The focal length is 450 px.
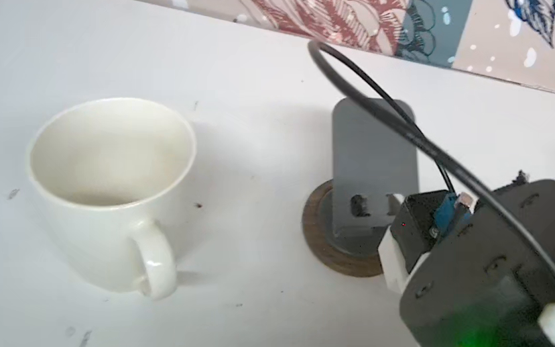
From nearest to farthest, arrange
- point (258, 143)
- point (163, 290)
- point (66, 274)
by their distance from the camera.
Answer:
point (163, 290) → point (66, 274) → point (258, 143)

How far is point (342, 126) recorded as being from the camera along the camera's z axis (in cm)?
34.1

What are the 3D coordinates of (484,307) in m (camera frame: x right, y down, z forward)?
(0.048, 0.030, 0.100)

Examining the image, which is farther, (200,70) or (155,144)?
(200,70)

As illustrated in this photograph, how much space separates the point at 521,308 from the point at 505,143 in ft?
1.473

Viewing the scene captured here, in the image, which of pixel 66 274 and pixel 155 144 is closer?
pixel 155 144

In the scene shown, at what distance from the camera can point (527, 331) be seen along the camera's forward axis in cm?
9.5

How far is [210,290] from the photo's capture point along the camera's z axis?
355mm

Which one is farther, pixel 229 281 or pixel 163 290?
pixel 229 281

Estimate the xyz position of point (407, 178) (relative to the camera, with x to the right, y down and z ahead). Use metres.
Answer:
(0.101, 0.004, 0.341)

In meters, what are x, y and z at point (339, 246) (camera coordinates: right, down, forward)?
(0.052, 0.054, 0.373)

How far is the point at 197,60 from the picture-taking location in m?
0.515

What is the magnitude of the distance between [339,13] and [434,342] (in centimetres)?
53.2

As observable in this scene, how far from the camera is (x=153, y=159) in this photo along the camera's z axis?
1.104ft

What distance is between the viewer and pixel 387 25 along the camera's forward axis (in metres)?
0.585

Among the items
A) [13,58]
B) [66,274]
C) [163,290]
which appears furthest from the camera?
[13,58]

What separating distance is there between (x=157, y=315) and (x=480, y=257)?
0.872 feet

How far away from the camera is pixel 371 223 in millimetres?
333

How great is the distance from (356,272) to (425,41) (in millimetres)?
361

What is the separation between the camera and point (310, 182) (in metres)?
0.424

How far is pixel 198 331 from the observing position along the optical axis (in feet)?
1.099

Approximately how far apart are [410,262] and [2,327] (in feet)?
0.820

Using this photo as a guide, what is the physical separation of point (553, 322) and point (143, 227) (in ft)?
0.730
